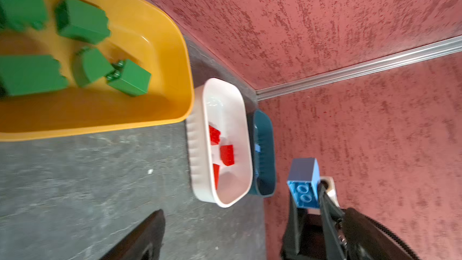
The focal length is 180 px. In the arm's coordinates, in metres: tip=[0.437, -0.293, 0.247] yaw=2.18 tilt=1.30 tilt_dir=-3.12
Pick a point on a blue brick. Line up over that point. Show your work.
Blue brick: pixel (305, 174)
Spot straight below the gripper: (43, 218)
Gap right in the image ~ 0.139 m
Gap up in the image ~ 0.042 m
Image right, in the arm's axes = (cos(yaw), sin(yaw)) = (cos(2.18), sin(2.18)) = (-0.572, 0.820)
Image up, in the arm's axes = (-sin(yaw), cos(yaw)) = (-0.820, -0.572)
Move = gap right * image right + gap up * image up = 0.139 * (-0.572, 0.820) + 0.042 * (-0.820, -0.572) = (-0.114, 0.090) m
New position = tip + move = (0.437, -0.293) + (-0.114, 0.090) = (0.323, -0.203) m
Length of the move = sqrt((-0.114)**2 + 0.090**2) = 0.145 m
Lined up to begin with (within 0.02 m)? 0.145 >= 0.02, so no
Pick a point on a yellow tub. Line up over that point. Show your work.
Yellow tub: pixel (75, 110)
Spot straight below the gripper: (43, 218)
Gap right in the image ~ -0.015 m (measured in the arm's xy plane; from this camera angle, the point appears right of the landing spot)
Gap up in the image ~ 0.107 m
Image right, in the arm's axes = (cos(yaw), sin(yaw)) = (cos(2.18), sin(2.18)) = (-0.572, 0.820)
Image up, in the arm's axes = (-sin(yaw), cos(yaw)) = (-0.820, -0.572)
Move = gap right * image right + gap up * image up = -0.015 * (-0.572, 0.820) + 0.107 * (-0.820, -0.572) = (-0.079, -0.074) m
New position = tip + move = (0.437, -0.293) + (-0.079, -0.074) = (0.358, -0.367) m
Length of the move = sqrt((-0.079)**2 + (-0.074)**2) = 0.108 m
Lined up to begin with (within 0.02 m)? 0.108 >= 0.02, so no
